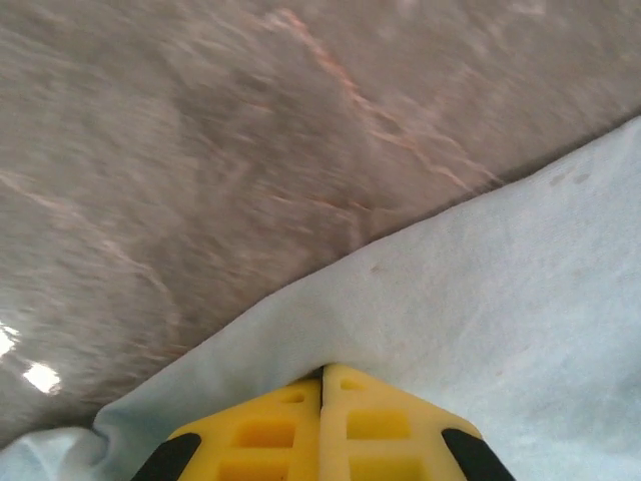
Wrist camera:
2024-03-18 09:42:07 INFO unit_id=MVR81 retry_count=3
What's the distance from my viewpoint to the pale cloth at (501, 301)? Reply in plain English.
It's 0.092 m away.

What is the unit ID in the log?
The unit ID in the log is MVR81.

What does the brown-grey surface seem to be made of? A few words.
Polished, marble-like stone

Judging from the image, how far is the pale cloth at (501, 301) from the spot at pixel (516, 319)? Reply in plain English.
Straight line: 0.007 m.

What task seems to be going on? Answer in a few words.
Handling a cloth

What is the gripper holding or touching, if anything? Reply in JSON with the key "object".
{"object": "pale blue cloth"}

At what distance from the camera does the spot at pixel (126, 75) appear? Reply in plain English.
The spot at pixel (126, 75) sits about 0.070 m away.

